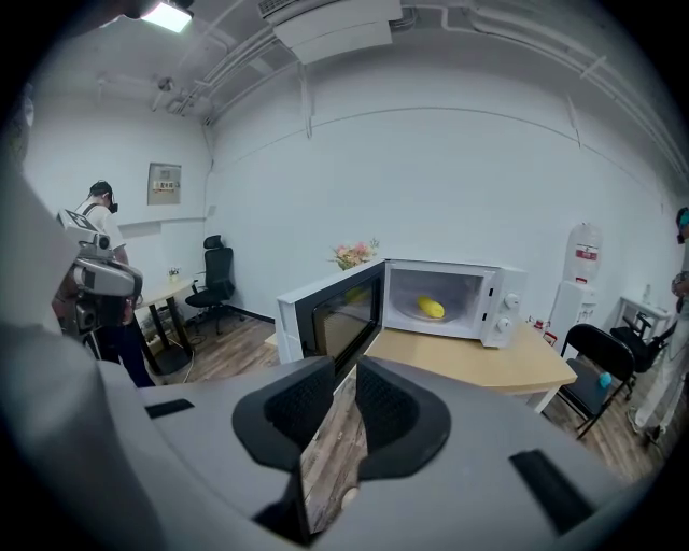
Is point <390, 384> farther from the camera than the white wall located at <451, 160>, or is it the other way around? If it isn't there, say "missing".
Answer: white wall located at <451, 160>
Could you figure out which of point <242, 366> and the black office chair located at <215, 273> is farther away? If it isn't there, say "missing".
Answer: black office chair located at <215, 273>
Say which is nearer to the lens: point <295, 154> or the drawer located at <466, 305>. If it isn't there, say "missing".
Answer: missing
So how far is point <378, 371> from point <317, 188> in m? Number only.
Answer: 1.50
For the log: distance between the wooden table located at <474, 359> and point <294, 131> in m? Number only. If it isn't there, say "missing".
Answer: 2.08
